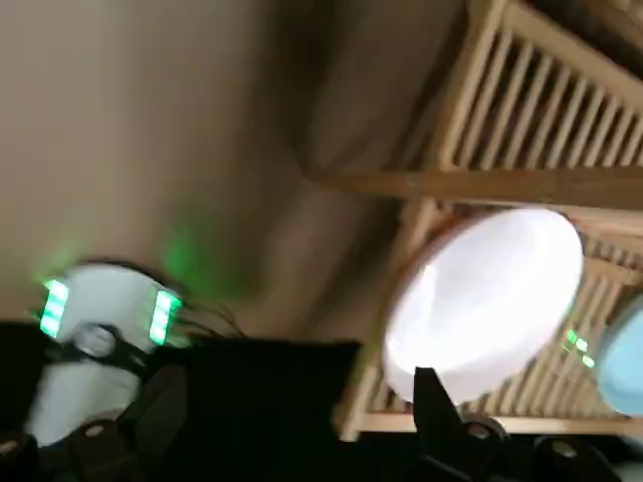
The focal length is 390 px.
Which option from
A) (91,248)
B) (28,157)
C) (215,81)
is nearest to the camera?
(215,81)

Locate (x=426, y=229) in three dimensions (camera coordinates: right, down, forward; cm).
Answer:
(7.6, -1.3, 28.8)

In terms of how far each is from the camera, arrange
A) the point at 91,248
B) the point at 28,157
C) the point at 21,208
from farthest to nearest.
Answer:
the point at 91,248 → the point at 21,208 → the point at 28,157

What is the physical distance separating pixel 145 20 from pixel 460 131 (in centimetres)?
25.6

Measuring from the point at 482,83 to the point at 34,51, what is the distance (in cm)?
35.8

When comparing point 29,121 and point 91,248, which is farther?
point 91,248

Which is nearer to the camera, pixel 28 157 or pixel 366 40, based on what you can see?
pixel 366 40

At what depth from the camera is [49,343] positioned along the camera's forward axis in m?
0.54

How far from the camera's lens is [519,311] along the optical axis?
1.067 feet

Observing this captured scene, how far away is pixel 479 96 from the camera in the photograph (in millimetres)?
290

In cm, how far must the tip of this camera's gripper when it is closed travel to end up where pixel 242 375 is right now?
52.7

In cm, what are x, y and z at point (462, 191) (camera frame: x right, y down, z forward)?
(8.2, -3.3, 23.0)

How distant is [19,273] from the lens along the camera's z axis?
56.9 centimetres

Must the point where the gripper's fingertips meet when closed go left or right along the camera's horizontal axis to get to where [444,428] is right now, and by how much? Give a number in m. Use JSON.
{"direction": "right", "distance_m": 0.041}

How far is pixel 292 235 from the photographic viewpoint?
1.793 feet

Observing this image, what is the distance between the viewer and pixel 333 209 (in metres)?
0.51

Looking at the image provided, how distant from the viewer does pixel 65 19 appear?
0.30 m

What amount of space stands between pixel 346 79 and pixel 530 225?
20.3cm

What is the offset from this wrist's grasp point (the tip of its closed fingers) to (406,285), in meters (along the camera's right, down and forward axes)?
(0.065, -0.024, 0.110)

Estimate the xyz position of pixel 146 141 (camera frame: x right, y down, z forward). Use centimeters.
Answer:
(-18.1, -10.8, 39.7)

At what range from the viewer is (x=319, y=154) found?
1.401 feet

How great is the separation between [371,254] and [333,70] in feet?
1.02

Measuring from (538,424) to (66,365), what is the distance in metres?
0.57

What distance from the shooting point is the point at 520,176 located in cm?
19.4

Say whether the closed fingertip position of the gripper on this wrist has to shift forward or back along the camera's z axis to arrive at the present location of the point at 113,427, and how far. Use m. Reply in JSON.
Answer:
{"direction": "back", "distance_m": 0.057}

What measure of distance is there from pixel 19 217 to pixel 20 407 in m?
0.24
